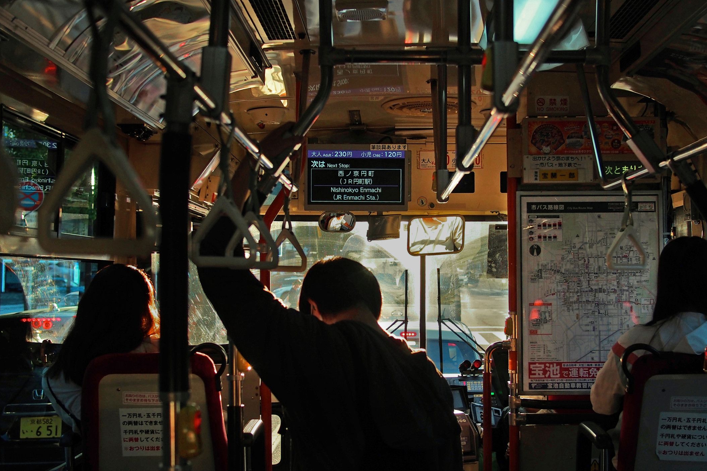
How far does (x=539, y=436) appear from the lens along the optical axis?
357cm

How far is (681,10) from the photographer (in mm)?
2601

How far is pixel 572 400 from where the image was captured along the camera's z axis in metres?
3.55

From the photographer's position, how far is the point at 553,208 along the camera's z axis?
3.59 metres

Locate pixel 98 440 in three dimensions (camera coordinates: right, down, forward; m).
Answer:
(-0.97, 0.78, 2.51)

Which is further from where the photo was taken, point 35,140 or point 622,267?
point 35,140

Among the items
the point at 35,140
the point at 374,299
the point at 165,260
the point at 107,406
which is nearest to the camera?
the point at 165,260

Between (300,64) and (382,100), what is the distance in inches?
39.7

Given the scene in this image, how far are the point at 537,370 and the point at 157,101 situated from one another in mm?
2519

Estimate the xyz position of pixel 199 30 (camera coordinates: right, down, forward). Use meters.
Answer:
(-0.66, -0.89, 2.91)

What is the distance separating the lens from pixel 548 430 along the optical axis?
357 centimetres

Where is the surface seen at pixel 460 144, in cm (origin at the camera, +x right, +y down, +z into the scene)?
(33, -28, 204)

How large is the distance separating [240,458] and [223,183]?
1.44m

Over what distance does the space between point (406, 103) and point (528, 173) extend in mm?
1182

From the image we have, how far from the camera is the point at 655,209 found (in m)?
3.57

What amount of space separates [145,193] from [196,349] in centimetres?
189

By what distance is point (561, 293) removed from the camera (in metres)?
3.55

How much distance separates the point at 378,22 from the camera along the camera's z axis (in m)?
2.85

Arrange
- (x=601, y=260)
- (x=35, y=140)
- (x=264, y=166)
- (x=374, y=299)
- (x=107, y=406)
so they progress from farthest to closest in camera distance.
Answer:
(x=601, y=260), (x=35, y=140), (x=107, y=406), (x=374, y=299), (x=264, y=166)

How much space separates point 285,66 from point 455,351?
329 centimetres

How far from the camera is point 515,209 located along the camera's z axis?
3607 mm

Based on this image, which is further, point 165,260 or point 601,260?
point 601,260

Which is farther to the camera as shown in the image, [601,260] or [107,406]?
[601,260]
